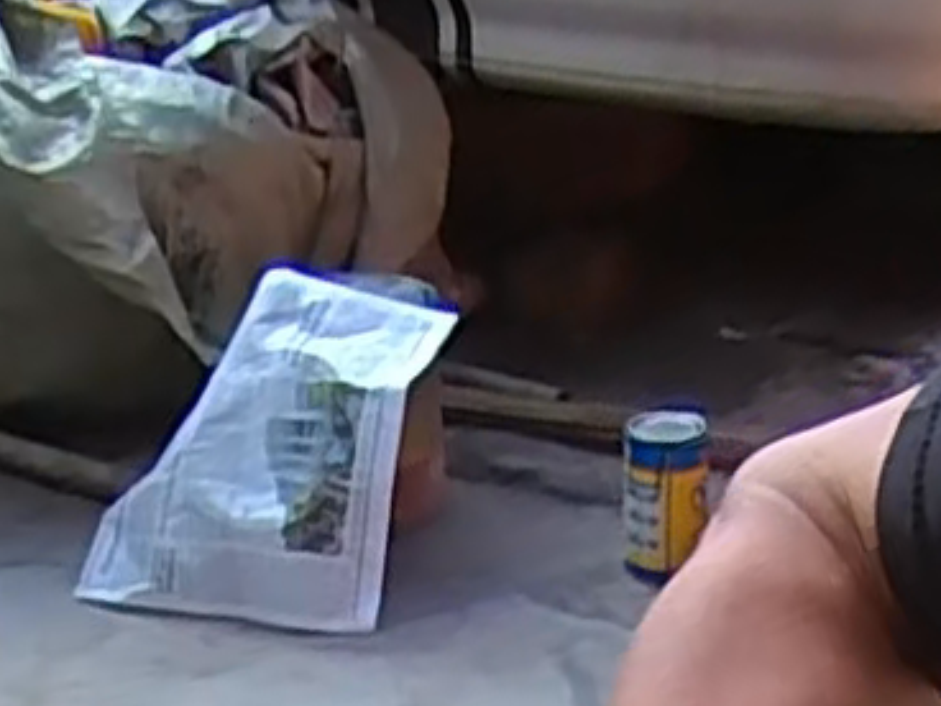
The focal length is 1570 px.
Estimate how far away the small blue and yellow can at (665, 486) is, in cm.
134.3
